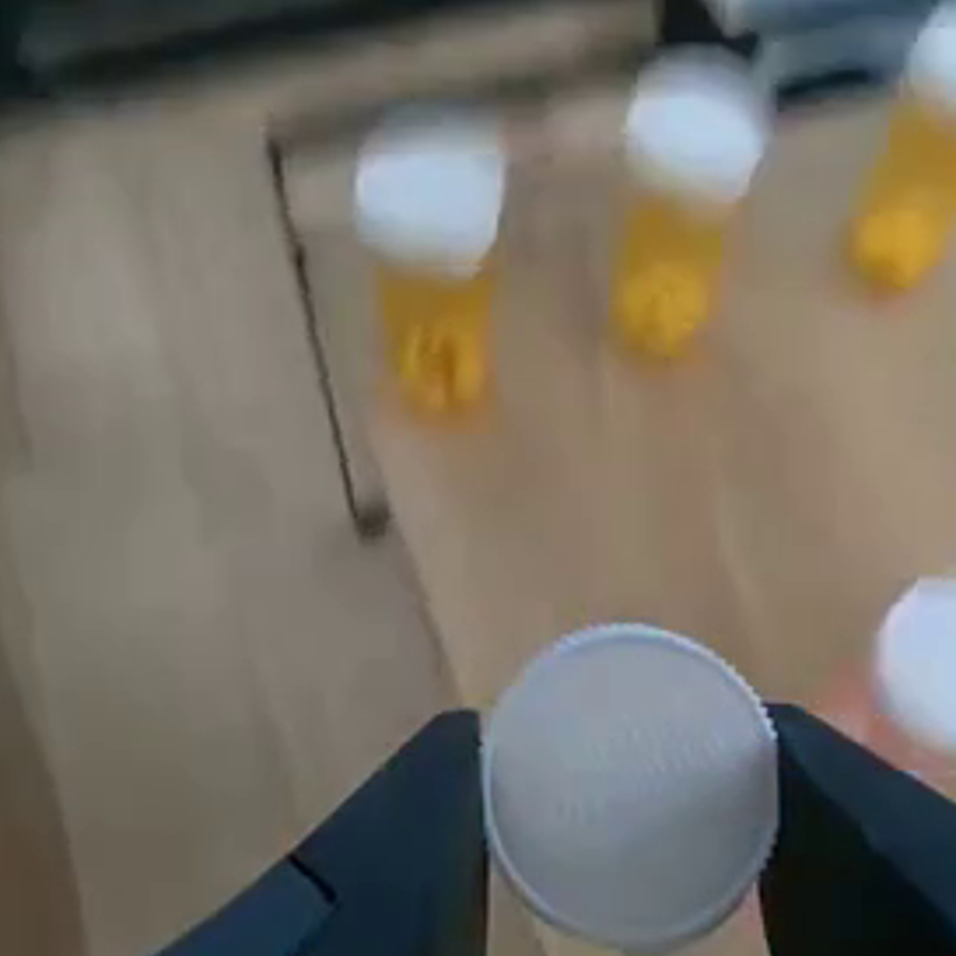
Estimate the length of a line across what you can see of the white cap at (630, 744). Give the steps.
Physical size ≈ 2.6 cm
Edges: (630, 628), (630, 954)
Size in pixels = 954 - 628 = 326 px
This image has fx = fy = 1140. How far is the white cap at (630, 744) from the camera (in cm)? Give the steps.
Depth = focal length × physical size / size in pixels = 1140 × 2.6 / 326 = 9.1 cm
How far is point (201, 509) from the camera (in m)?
0.400
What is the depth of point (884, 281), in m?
0.265
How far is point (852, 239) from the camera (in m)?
0.266
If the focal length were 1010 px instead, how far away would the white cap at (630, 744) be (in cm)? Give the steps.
Depth = focal length × physical size / size in pixels = 1010 × 2.6 / 326 = 8.1 cm
